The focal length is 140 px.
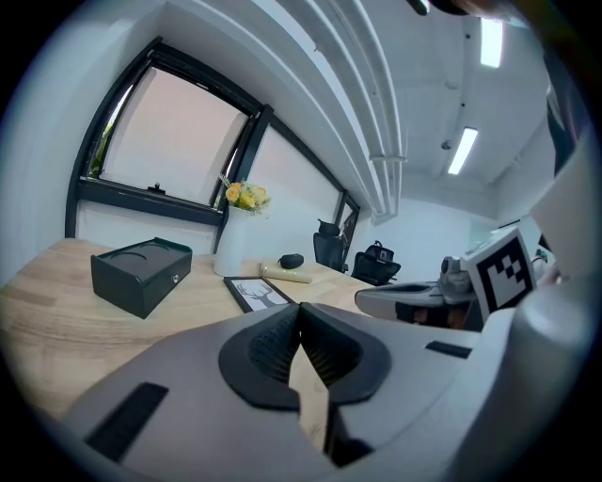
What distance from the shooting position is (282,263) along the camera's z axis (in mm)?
591

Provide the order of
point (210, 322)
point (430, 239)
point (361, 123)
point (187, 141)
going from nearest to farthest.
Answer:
point (210, 322) < point (187, 141) < point (361, 123) < point (430, 239)

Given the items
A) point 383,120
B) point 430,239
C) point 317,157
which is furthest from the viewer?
point 430,239

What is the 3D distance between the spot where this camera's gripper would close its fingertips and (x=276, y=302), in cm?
30.4

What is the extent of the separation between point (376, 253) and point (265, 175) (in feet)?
4.514

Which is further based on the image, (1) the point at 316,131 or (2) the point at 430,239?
(2) the point at 430,239

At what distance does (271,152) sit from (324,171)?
81.2 cm

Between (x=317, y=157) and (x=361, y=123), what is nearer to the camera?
(x=361, y=123)

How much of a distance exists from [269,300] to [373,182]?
222.7cm

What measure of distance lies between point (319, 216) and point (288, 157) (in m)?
0.847

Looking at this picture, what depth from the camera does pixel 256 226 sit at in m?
1.125

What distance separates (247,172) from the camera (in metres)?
0.871

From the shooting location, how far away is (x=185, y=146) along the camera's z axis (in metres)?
0.653

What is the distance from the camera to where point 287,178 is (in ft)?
4.142

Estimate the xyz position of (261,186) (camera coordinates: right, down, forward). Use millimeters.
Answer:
(-306, -406, 1081)

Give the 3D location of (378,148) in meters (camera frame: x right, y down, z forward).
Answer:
(0.821, -0.939, 1.241)

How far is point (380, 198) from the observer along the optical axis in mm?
2454

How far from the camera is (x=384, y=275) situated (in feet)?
4.753

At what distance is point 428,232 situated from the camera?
2450mm

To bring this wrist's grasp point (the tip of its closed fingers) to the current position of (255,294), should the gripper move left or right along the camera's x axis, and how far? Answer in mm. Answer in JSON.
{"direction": "left", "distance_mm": 138}

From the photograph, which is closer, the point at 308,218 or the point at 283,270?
the point at 283,270

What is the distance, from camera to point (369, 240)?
10.174 feet

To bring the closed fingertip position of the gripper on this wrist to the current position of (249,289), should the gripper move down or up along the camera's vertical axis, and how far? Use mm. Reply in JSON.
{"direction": "down", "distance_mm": 103}

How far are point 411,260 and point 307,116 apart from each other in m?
3.171

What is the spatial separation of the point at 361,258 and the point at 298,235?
2.560ft

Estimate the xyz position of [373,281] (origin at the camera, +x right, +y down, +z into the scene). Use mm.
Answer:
(859, 508, 1518)

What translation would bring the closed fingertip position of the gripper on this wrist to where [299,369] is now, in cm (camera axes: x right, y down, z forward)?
(-0.9, 16.9, 7.9)
